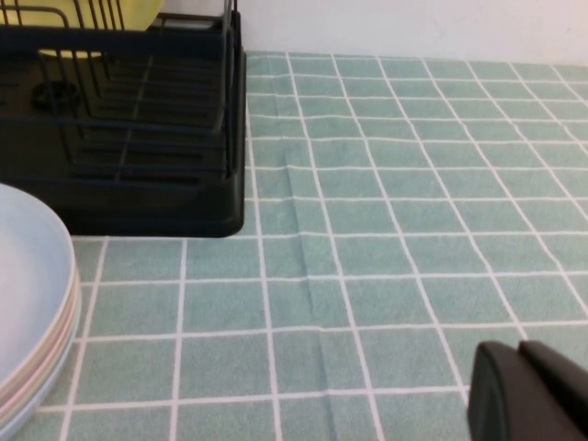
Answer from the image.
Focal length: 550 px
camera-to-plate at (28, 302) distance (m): 0.310
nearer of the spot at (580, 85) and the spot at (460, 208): spot at (460, 208)
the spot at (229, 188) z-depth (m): 0.371
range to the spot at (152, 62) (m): 0.540
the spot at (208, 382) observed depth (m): 0.302
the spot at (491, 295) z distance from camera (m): 0.371
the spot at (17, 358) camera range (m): 0.286
